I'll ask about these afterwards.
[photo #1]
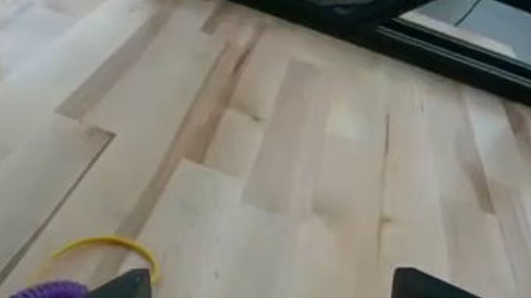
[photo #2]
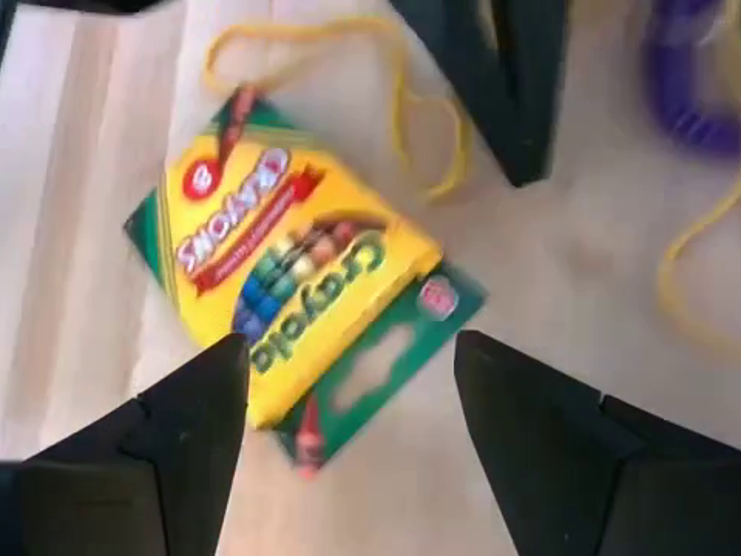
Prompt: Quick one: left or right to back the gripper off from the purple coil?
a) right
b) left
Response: b

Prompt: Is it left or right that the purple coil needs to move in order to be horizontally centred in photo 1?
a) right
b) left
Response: a

